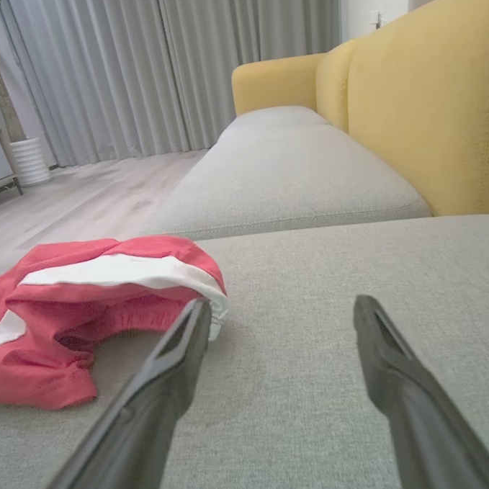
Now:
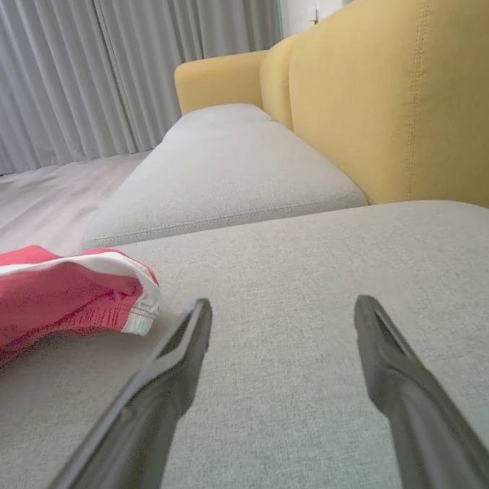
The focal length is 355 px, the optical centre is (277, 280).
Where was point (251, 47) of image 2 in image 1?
[308, 49]
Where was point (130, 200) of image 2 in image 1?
[191, 198]
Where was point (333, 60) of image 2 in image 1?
[401, 64]
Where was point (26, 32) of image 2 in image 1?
[95, 32]
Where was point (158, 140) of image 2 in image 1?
[212, 140]
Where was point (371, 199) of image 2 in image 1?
[435, 210]
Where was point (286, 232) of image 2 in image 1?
[353, 240]
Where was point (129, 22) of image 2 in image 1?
[191, 24]
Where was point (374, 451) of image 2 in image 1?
hidden
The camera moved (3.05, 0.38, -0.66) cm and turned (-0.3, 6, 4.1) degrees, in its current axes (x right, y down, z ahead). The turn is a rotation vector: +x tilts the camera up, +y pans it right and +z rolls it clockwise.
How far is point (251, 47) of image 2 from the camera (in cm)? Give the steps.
Match in image 1: (308, 49)
Lens distortion: small
With the camera's turn undone = (308, 49) rotated by (0.3, -6, -4.1) degrees = (254, 46)
Shift in x = 254 − 251 = 3 px, too small to triangulate
Depth ≈ 327.4 cm
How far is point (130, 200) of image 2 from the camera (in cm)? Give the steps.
Match in image 1: (191, 198)
Lens distortion: small
With the camera's turn undone = (191, 198) rotated by (0.3, -6, -4.1) degrees = (144, 201)
Shift in x = 144 − 130 = 14 px
Pixels from centre = 144 − 277 = -133 px
Depth = (focal length × move right − pixels from centre × move ahead) ÷ shift = (355 × 3.05 − (-133) × (-0.66)) ÷ 14 = (1082.75 − 87.78) ÷ 14 = 994.97 ÷ 14 = 71.1 cm
